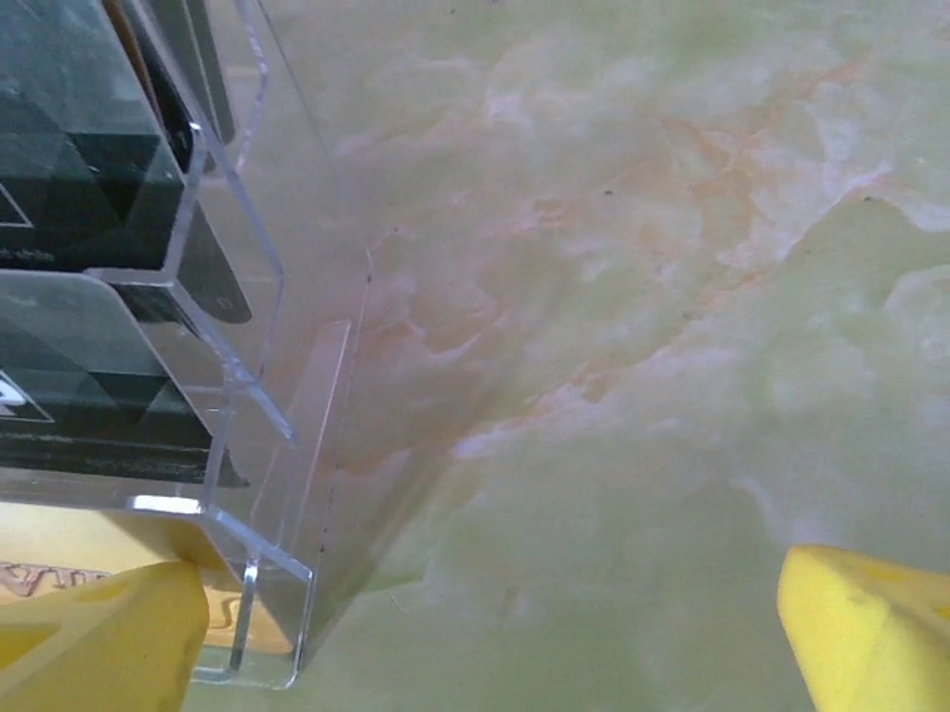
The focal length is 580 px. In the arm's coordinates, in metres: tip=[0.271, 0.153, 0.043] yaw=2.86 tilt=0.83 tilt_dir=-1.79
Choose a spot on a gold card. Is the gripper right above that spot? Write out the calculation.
Gold card: at (54, 548)
Where the gripper would land: (501, 585)
Offset right in the picture ≈ -0.069 m
Offset up in the picture ≈ 0.006 m
Picture right, in the arm's axes = (cos(yaw), sin(yaw)) = (cos(2.86), sin(2.86)) = (-0.961, 0.278)
Picture up, in the arm's axes = (-sin(yaw), cos(yaw)) = (-0.278, -0.961)
Move = offset right × picture right + offset up × picture up = -0.069 × (-0.961, 0.278) + 0.006 × (-0.278, -0.961) = (0.065, -0.025) m
Goal = tip + move = (0.271, 0.153) + (0.065, -0.025) = (0.336, 0.128) m
Length of the move = √(0.065² + (-0.025)²) = 0.070 m
Lined up (within 0.02 m)? 0.070 ≥ 0.02, so no
